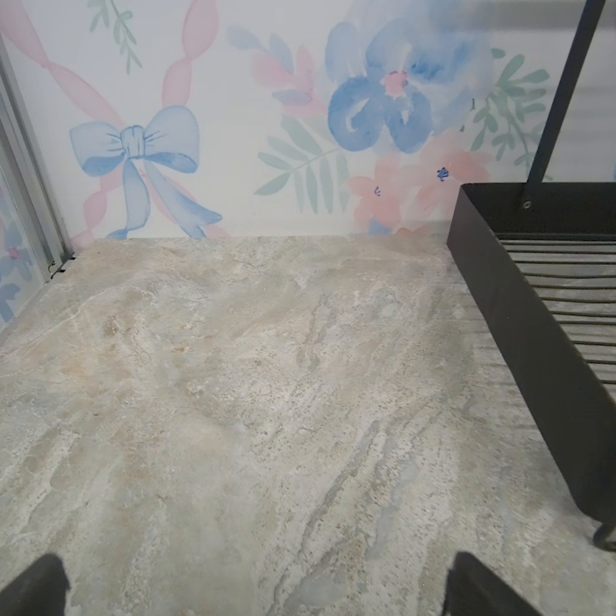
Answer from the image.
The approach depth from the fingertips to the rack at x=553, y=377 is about 4.2 in.
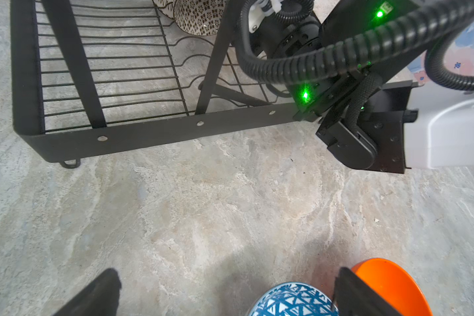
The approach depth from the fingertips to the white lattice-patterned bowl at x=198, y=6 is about 12.3 in.
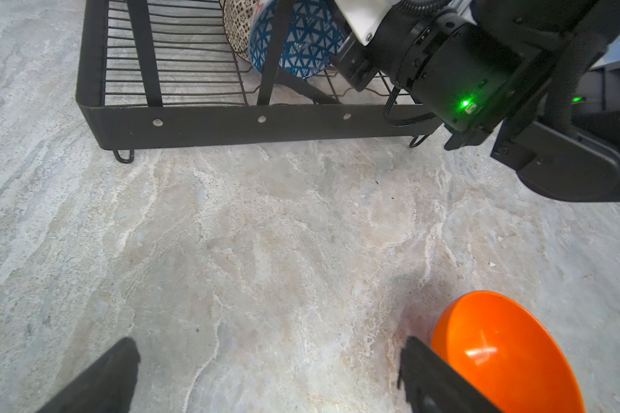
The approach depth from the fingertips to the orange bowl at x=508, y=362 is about 3.4 in.
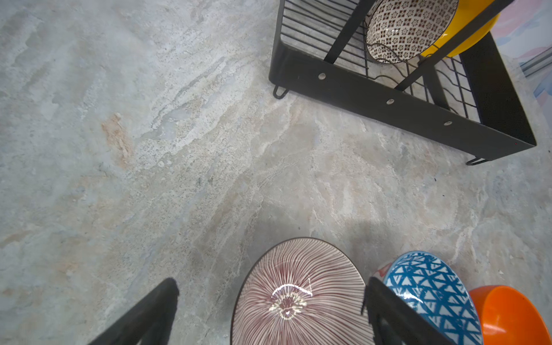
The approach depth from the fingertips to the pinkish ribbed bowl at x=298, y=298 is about 2.2 in.
